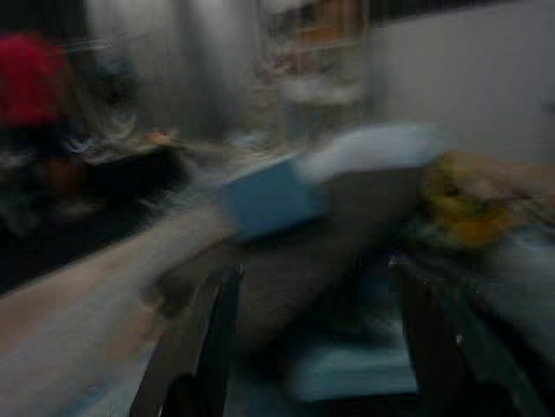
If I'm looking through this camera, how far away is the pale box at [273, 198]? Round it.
Roughly 28 centimetres
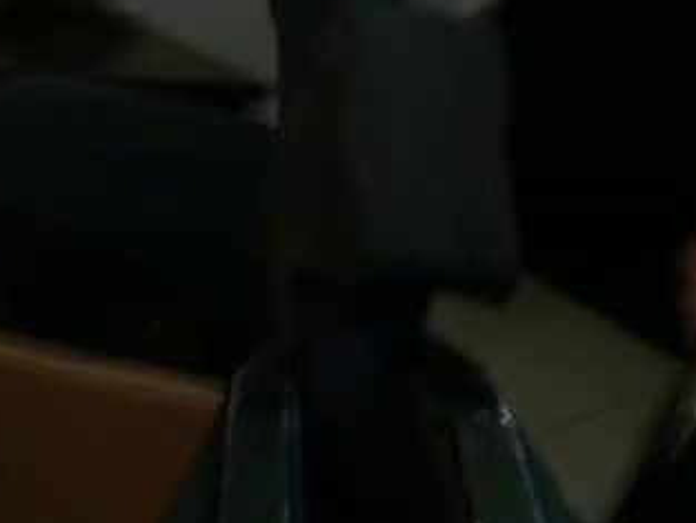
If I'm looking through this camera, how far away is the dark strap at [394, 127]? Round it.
Roughly 9 centimetres
